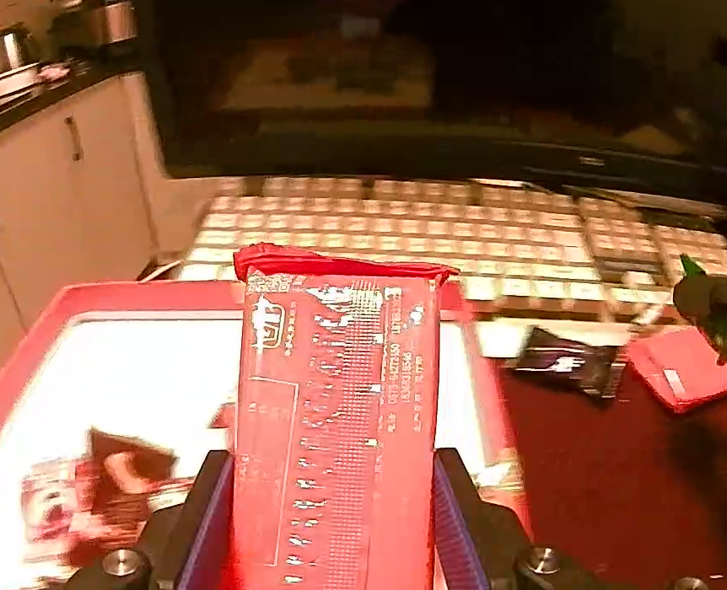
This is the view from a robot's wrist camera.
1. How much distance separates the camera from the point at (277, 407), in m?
0.118 m
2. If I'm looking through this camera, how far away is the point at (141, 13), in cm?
33.3 cm
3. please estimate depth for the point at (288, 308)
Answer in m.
0.130 m
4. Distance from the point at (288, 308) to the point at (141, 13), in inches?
13.3 in
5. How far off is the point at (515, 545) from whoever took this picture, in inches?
3.2 in
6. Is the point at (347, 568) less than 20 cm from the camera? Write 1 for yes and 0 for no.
1
